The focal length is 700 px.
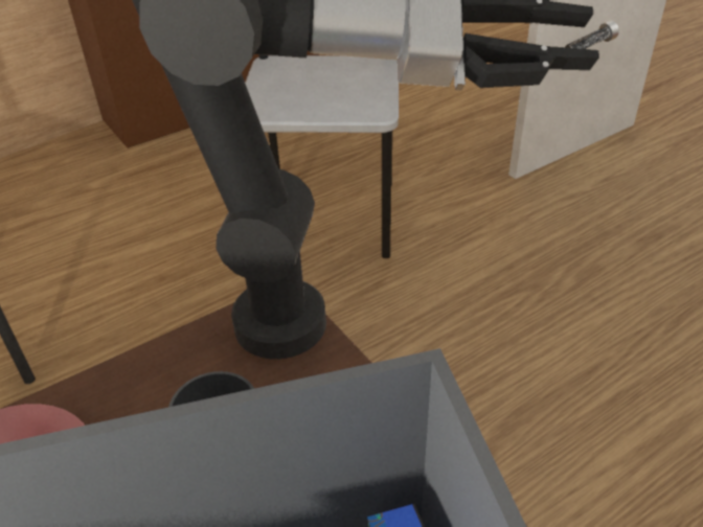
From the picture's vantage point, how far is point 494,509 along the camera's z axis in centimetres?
43.8

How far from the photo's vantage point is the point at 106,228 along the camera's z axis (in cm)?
225.7

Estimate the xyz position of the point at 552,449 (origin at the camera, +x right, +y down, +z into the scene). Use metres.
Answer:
(0.455, 0.420, 1.577)

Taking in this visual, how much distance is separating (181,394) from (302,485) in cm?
17.8

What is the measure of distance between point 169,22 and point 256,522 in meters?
0.405

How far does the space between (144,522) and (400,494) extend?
0.218 metres

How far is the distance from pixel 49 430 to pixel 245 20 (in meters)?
0.487

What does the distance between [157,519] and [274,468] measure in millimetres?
101

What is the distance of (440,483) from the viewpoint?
560mm

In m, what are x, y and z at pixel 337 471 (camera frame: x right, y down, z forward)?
(-0.012, 0.171, 0.576)

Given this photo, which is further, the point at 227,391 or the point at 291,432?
the point at 227,391

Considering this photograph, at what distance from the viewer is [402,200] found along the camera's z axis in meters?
2.331

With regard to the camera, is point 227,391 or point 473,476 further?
point 227,391

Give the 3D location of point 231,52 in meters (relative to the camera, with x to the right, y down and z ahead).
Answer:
(-0.087, -0.152, 0.507)

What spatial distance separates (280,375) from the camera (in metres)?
0.798

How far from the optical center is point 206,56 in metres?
0.513

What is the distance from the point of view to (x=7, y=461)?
18.52 inches

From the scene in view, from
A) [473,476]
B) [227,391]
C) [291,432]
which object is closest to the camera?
[473,476]

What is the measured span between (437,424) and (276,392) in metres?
0.128

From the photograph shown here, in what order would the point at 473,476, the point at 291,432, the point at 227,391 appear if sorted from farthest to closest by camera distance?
the point at 227,391, the point at 291,432, the point at 473,476

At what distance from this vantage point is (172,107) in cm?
264.5

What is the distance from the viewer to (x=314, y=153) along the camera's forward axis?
2.573m
